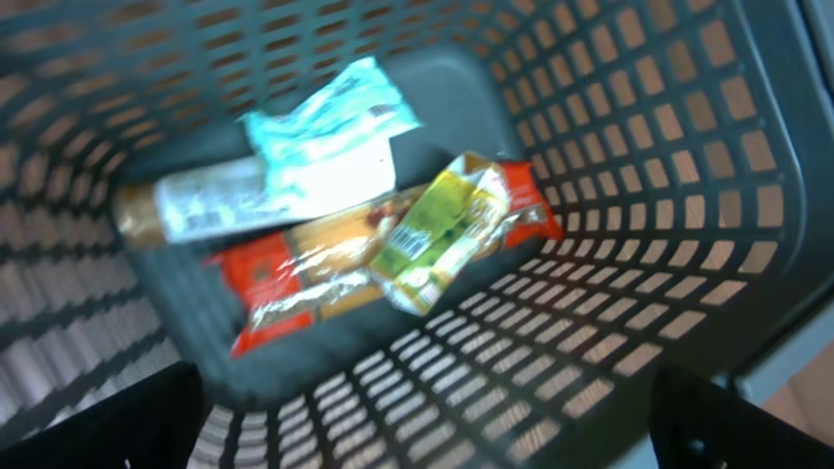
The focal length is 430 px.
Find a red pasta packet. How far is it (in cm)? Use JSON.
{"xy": [279, 265], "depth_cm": 32.6}
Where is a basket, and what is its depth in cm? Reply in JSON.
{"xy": [656, 97], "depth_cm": 28.9}
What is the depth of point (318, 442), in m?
0.274
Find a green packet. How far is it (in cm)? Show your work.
Pixel: (452, 219)
Edges: (387, 297), (498, 165)
Size in pixels = sqrt((498 - 387)^2 + (297 - 165)^2) = 172 px
True size: about 13.7 cm
Distance = focal length * true size / size in pixels = 430 * 13.7 / 172 = 34.2 cm
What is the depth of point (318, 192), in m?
0.344
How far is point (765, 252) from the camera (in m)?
0.246
